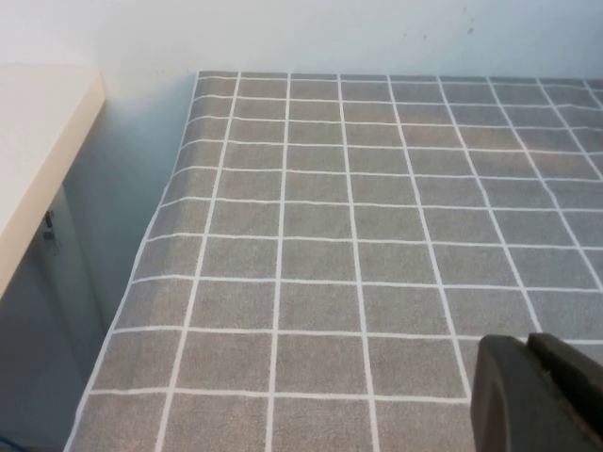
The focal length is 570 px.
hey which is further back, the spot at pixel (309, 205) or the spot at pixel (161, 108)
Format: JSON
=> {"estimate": "spot at pixel (161, 108)"}
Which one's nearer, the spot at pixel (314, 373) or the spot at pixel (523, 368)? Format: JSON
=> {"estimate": "spot at pixel (523, 368)"}
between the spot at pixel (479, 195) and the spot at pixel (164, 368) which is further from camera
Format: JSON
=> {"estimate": "spot at pixel (479, 195)"}
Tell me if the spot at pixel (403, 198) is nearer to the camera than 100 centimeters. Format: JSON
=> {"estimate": true}
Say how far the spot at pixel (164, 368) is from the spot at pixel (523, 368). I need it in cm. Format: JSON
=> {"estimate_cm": 25.2}
